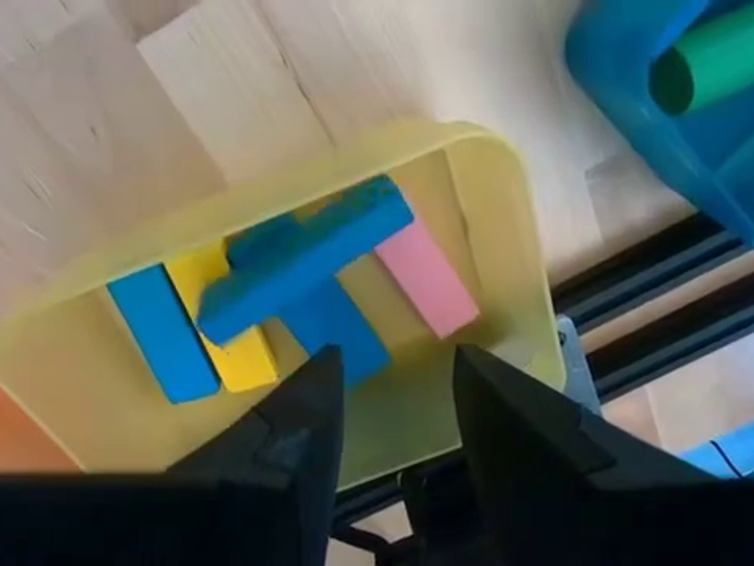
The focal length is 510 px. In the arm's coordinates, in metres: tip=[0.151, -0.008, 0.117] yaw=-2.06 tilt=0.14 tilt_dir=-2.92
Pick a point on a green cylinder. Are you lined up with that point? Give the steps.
Green cylinder: pixel (748, 49)
Where the gripper would land: (358, 223)
Offset right in the picture ~ 0.142 m
Offset up in the picture ~ 0.059 m
Picture right, in the arm's axes = (cos(yaw), sin(yaw)) = (cos(-2.06), sin(-2.06)) = (-0.470, -0.883)
Picture up, in the arm's axes = (-sin(yaw), cos(yaw)) = (0.883, -0.470)
Move = offset right * picture right + offset up * picture up = 0.142 * (-0.470, -0.883) + 0.059 * (0.883, -0.470) = (-0.015, -0.153) m
New position = tip + move = (0.151, -0.008) + (-0.015, -0.153) = (0.136, -0.161) m
Length of the move = sqrt((-0.015)**2 + (-0.153)**2) = 0.154 m
Lined up (within 0.02 m)? 0.154 >= 0.02, so no
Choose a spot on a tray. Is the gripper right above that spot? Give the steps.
Tray: pixel (512, 206)
Where the gripper would land: (358, 223)
Offset right in the picture ~ 0.053 m
Offset up in the picture ~ 0.008 m
Picture right, in the arm's axes = (cos(yaw), sin(yaw)) = (cos(-2.06), sin(-2.06)) = (-0.470, -0.883)
Picture up, in the arm's axes = (-sin(yaw), cos(yaw)) = (0.883, -0.470)
Move = offset right * picture right + offset up * picture up = 0.053 * (-0.470, -0.883) + 0.008 * (0.883, -0.470) = (-0.018, -0.051) m
New position = tip + move = (0.151, -0.008) + (-0.018, -0.051) = (0.133, -0.059) m
Length of the move = sqrt((-0.018)**2 + (-0.051)**2) = 0.054 m
Lined up (within 0.02 m)? 0.054 >= 0.02, so no
